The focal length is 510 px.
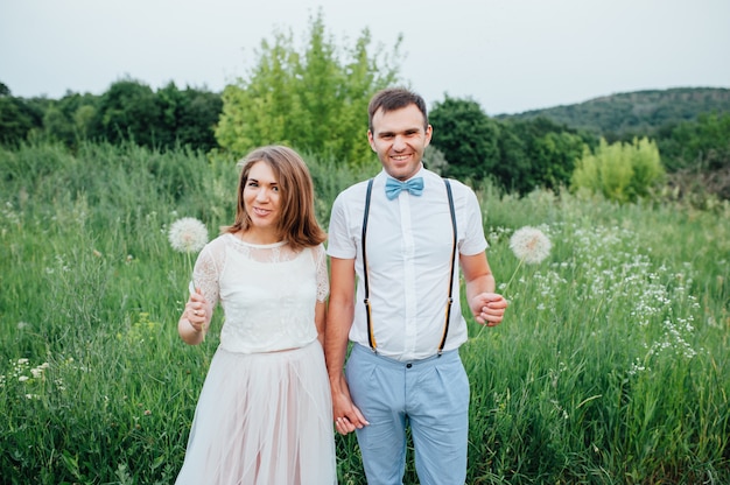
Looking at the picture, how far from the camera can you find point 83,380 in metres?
2.76

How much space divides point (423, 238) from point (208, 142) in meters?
39.2

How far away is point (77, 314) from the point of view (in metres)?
2.95

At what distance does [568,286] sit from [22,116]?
111ft

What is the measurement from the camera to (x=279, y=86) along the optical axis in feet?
47.5

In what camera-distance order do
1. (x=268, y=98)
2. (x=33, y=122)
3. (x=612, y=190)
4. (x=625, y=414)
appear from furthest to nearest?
(x=612, y=190) → (x=33, y=122) → (x=268, y=98) → (x=625, y=414)

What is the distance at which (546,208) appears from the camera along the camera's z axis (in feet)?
30.8

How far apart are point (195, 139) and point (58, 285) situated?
38.2 metres

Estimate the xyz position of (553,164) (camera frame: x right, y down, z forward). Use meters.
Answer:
(22.11, -9.11, 59.84)

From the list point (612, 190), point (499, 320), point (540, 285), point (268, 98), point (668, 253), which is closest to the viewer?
point (499, 320)

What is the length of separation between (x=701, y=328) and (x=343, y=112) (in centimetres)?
1068

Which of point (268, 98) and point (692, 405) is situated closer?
point (692, 405)

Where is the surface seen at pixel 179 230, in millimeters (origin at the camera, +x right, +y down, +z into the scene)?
(-1210, -80, 3316)

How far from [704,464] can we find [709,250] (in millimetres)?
5825

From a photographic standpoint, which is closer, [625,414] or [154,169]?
[625,414]

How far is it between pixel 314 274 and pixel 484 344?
169 centimetres

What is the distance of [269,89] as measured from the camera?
48.3 ft

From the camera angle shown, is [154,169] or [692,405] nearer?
[692,405]

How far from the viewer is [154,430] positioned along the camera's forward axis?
9.04ft

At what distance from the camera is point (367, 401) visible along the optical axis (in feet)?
7.14

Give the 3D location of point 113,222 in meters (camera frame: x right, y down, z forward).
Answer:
(-3.17, -0.26, 6.43)

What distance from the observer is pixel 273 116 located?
14320 mm

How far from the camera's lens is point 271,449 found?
7.05 feet
